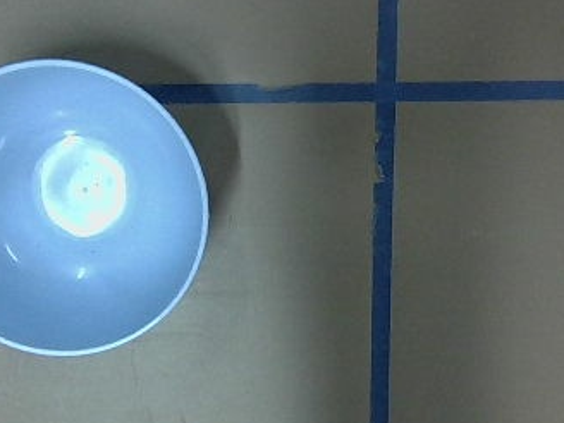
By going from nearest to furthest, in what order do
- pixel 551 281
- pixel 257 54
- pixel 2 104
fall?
1. pixel 2 104
2. pixel 257 54
3. pixel 551 281

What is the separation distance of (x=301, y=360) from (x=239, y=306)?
0.146 ft

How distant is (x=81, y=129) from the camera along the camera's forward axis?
39.5cm

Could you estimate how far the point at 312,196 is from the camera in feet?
1.352

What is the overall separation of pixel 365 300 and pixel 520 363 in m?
0.091

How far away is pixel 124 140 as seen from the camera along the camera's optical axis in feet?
1.287

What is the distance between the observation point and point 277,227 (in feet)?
1.362

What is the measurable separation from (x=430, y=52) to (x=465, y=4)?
28 mm

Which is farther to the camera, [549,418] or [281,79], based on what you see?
[549,418]

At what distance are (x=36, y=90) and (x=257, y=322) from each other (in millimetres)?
164

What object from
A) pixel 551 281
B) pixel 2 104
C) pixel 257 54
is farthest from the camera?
pixel 551 281

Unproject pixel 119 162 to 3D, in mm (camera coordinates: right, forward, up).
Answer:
(-82, 401, 25)

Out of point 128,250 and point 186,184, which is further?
point 128,250

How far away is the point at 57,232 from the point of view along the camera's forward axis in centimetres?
40.9

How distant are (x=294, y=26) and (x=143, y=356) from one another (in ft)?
0.627

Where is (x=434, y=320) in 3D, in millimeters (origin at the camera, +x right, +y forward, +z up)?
(81, 427, -58)

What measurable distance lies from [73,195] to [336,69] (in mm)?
148

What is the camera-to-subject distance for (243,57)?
1.300 feet

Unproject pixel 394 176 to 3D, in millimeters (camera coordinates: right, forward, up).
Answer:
(58, 410, 18)

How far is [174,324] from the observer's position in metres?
0.425

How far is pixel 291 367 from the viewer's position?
431mm

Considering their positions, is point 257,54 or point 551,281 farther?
point 551,281

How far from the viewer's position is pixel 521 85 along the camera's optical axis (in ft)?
1.321
